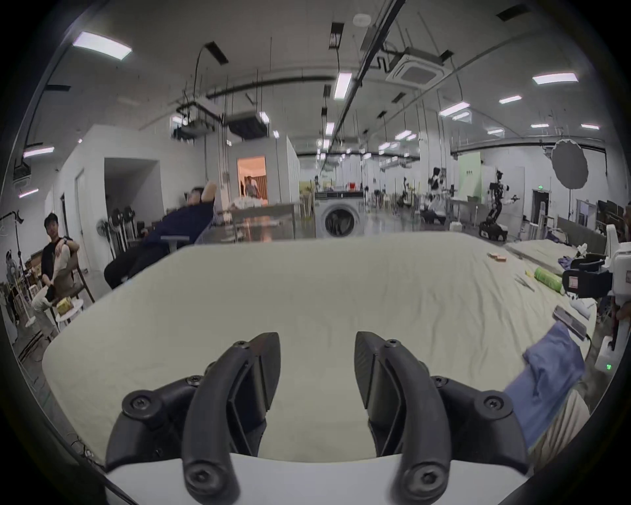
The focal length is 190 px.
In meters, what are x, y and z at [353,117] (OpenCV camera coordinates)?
(1.739, -6.352, 7.160)

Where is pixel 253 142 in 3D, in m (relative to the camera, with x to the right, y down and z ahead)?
(-2.357, -4.160, 5.995)

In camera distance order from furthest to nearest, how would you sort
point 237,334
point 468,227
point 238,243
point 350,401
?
1. point 468,227
2. point 238,243
3. point 237,334
4. point 350,401

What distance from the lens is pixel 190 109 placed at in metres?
3.70

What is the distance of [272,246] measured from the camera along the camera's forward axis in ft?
3.20

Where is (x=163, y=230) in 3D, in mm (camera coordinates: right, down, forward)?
(-1168, -167, 1107)

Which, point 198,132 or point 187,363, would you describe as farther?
point 198,132

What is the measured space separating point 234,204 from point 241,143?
5.68m

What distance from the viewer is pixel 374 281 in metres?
0.54

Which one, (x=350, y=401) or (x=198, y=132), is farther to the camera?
(x=198, y=132)

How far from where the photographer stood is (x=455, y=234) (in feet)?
3.46

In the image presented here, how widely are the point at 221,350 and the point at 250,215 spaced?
1938 mm

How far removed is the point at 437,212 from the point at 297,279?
17.041 ft

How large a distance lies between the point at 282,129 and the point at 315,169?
265.5cm

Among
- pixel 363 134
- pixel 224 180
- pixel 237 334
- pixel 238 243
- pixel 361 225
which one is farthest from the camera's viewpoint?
pixel 363 134

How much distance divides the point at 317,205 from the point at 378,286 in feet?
5.65

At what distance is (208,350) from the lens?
0.955 feet

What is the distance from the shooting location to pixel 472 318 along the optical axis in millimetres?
315

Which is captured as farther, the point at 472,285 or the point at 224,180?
the point at 224,180

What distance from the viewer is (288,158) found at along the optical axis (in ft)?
20.84

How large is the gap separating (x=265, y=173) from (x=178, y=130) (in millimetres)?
3580

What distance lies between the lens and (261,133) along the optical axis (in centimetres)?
563.9

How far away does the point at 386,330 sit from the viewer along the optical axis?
1.107 feet
